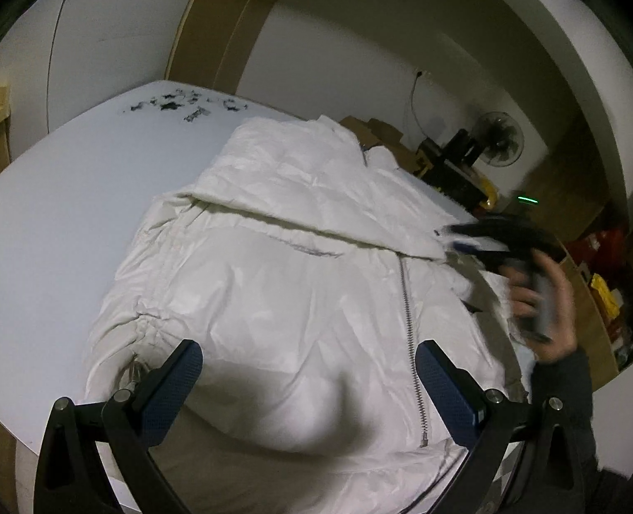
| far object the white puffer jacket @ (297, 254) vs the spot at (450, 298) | spot at (450, 298) |
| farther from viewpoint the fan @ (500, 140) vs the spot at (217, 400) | fan @ (500, 140) |
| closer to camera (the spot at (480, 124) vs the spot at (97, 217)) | spot at (97, 217) |
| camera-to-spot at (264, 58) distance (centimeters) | 139.5 |
